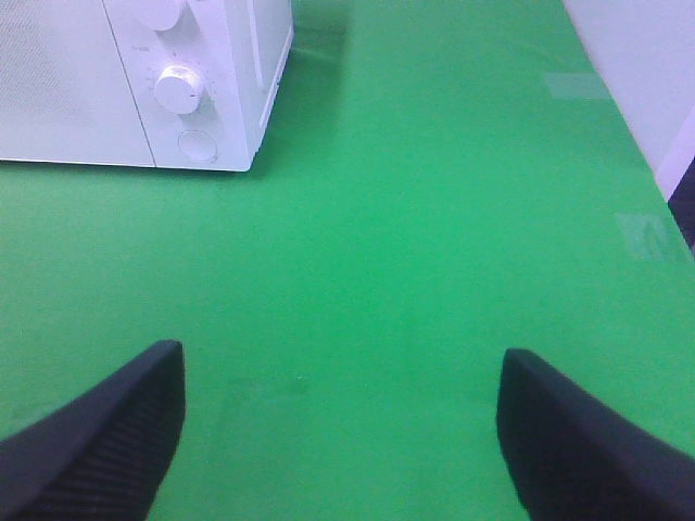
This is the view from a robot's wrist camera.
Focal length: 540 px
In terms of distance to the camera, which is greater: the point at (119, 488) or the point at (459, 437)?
the point at (459, 437)
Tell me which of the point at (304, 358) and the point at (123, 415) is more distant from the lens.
the point at (304, 358)
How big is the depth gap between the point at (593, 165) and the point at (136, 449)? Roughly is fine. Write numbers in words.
four hundred fifty-nine millimetres
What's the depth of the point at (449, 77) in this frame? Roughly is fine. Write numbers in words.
six hundred fifty-eight millimetres
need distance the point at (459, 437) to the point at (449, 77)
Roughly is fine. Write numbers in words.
four hundred forty-six millimetres
